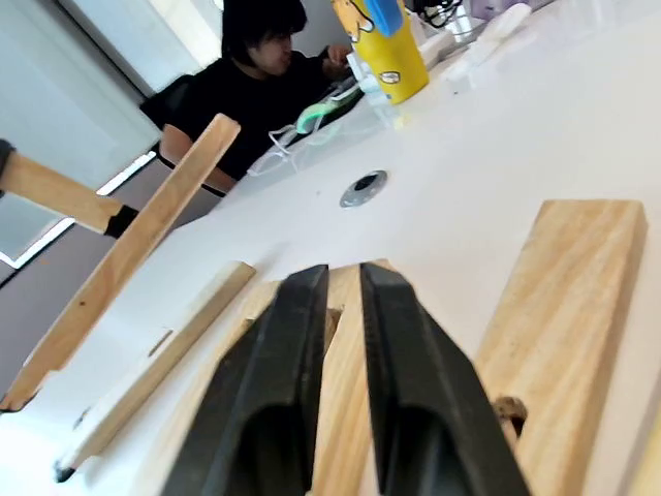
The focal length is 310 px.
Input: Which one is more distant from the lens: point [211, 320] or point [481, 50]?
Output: Point [481, 50]
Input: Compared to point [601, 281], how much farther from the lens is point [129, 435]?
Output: 15.7 cm
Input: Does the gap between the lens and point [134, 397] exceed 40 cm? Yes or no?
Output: No
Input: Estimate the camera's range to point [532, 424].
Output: 9.1 cm
